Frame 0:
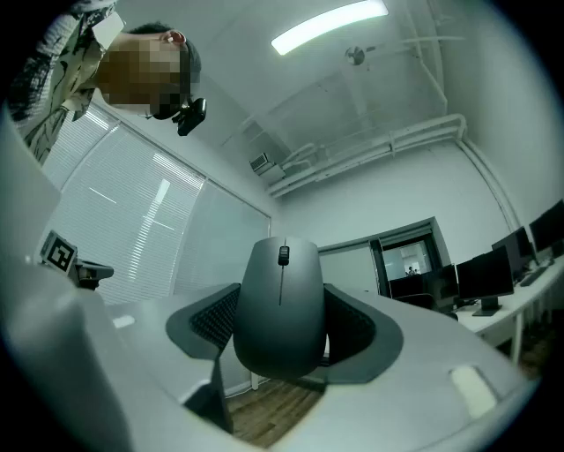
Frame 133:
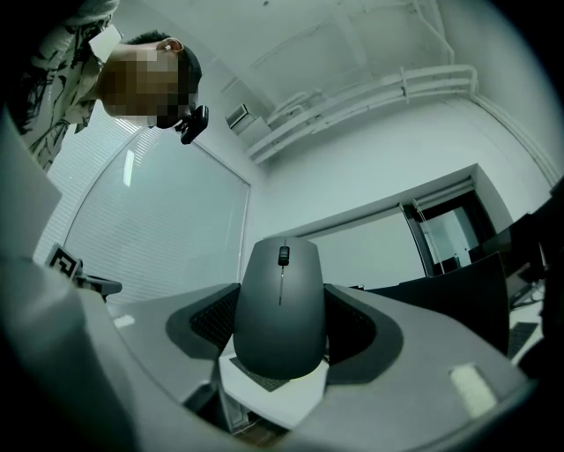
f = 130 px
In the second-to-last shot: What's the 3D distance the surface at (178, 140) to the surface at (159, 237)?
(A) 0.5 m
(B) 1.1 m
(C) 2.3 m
B
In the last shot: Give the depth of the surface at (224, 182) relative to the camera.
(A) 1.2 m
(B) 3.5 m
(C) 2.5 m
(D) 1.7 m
A
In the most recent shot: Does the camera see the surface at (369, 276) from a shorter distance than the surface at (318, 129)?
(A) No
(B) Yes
B
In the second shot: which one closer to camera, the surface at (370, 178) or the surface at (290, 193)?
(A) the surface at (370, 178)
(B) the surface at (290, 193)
A
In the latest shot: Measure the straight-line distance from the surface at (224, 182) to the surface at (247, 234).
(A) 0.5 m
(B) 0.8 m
A
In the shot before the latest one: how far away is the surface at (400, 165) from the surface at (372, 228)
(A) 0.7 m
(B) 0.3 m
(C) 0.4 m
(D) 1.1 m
D
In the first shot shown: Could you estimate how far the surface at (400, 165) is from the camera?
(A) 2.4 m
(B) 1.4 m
B
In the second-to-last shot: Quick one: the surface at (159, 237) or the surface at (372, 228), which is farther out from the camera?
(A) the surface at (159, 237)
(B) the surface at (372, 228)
B
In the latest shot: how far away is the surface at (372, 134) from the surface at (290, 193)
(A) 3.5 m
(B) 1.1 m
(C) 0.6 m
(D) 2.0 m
B
